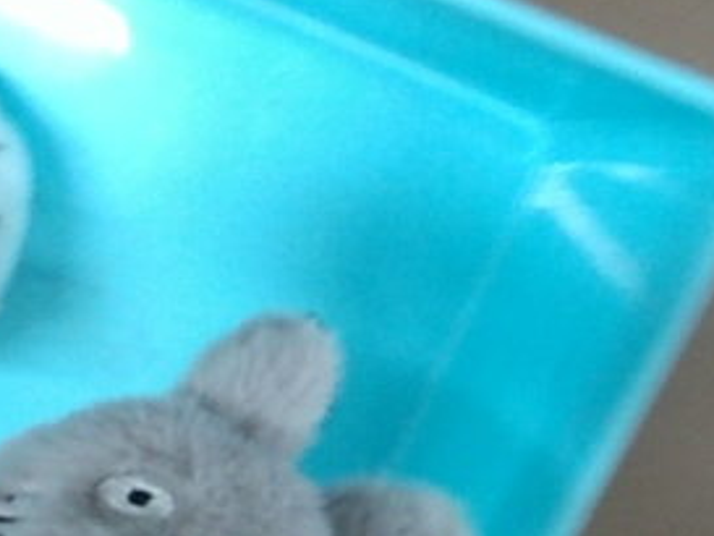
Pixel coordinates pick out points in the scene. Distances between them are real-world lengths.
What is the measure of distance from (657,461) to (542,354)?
0.301 feet

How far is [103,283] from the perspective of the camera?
298 mm

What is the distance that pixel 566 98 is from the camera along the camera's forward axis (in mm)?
254

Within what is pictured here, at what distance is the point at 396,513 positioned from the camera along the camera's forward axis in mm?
176

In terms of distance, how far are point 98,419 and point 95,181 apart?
165 millimetres

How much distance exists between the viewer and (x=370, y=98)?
0.977 feet

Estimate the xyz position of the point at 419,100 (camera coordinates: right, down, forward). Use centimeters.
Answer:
(1.7, -4.7, 30.0)

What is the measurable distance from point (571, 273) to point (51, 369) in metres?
0.153

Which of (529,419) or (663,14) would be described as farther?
(663,14)

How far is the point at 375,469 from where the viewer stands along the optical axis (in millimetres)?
317

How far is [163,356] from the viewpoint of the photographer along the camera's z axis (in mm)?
304

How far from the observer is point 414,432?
1.030ft

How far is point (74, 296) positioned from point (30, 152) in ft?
0.146

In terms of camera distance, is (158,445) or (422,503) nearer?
(158,445)

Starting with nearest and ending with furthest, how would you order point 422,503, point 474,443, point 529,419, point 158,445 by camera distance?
1. point 158,445
2. point 422,503
3. point 529,419
4. point 474,443

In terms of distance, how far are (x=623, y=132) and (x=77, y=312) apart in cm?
15.9

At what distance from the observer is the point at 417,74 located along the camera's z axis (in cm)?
29.8

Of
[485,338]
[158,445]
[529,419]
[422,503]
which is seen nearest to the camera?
[158,445]

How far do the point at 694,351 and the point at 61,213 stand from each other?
0.194m

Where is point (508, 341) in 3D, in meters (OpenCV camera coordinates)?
(0.039, 0.020, 0.280)

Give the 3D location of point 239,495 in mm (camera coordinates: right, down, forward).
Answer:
(-16, 30, 133)

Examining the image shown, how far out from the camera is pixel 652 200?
0.785 ft

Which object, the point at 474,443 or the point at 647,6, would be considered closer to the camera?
the point at 474,443
